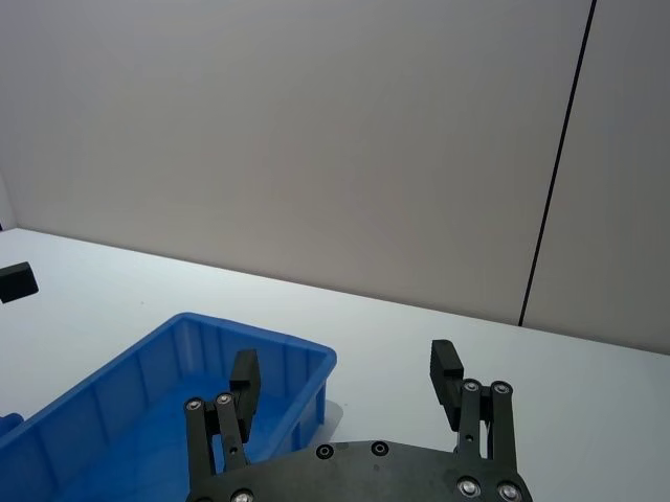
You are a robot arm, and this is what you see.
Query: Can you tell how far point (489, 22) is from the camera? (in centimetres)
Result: About 45 cm.
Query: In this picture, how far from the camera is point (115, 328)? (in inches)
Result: Depth: 21 in.
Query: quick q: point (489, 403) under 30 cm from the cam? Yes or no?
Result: Yes
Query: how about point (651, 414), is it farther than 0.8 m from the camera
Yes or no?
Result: No
